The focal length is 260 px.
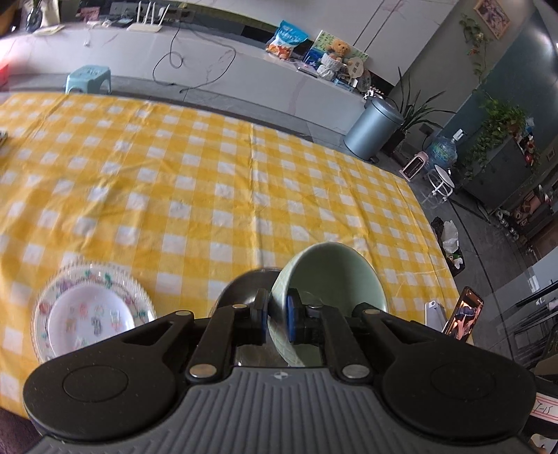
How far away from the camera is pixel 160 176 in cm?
37.1

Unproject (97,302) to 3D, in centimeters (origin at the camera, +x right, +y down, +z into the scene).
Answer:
(-19.2, 7.3, 21.9)

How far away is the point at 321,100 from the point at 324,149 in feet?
3.697

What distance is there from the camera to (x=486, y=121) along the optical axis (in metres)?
1.852

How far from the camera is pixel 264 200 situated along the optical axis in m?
0.437

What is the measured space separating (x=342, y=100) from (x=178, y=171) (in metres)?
1.515

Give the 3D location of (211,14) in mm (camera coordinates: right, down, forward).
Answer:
(-431, -1378, 1166)

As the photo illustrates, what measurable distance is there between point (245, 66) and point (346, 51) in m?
0.699

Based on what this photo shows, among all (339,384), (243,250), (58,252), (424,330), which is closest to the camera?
(339,384)

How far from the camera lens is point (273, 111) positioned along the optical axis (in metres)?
1.541

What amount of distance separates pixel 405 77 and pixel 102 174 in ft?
7.027

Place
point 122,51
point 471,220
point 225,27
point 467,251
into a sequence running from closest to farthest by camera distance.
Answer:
1. point 122,51
2. point 225,27
3. point 467,251
4. point 471,220

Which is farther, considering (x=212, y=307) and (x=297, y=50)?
(x=297, y=50)

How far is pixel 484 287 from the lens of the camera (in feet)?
5.285

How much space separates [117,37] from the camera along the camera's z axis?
931 millimetres

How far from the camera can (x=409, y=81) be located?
5.397 ft

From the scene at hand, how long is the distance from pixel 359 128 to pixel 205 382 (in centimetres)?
178.4

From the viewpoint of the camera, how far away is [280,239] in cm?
40.2

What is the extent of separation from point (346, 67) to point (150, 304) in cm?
182.7

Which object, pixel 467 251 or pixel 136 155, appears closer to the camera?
pixel 136 155

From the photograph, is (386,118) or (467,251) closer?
(386,118)

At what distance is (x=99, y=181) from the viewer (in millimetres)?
314

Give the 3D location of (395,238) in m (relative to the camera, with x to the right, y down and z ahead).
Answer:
(0.258, 0.012, 0.544)
